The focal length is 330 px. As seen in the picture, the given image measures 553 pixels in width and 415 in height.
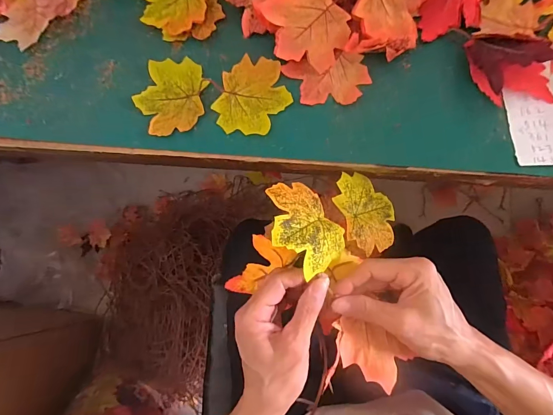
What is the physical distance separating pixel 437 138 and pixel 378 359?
0.762 ft

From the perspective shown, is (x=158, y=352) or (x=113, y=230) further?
(x=113, y=230)

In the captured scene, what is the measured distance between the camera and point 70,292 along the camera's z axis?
3.372 ft

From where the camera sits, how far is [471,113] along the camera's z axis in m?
0.345

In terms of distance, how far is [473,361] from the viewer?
0.880ft

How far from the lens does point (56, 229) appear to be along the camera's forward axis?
1004 millimetres

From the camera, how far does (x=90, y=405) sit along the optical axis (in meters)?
0.759

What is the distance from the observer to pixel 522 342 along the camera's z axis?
0.802 metres

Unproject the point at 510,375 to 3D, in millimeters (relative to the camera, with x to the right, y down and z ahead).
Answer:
(193, 139, 266)

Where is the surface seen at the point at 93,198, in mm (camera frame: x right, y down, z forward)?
(-573, -28, 1074)

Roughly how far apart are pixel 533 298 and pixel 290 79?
2.740ft

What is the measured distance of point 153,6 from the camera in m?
0.415

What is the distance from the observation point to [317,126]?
1.194 ft

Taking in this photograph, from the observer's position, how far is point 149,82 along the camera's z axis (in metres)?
0.399

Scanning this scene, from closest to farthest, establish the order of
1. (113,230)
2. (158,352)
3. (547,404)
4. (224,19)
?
(547,404) → (224,19) → (158,352) → (113,230)

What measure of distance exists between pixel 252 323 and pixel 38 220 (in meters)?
1.018

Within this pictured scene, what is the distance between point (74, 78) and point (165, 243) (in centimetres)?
54.4

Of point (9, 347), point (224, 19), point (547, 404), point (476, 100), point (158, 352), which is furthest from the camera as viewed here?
point (158, 352)

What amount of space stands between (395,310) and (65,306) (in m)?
1.060

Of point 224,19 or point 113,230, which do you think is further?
point 113,230

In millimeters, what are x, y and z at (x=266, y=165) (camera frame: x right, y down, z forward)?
(-11, -47, 374)

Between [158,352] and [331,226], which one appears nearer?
[331,226]

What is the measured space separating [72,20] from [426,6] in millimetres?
435
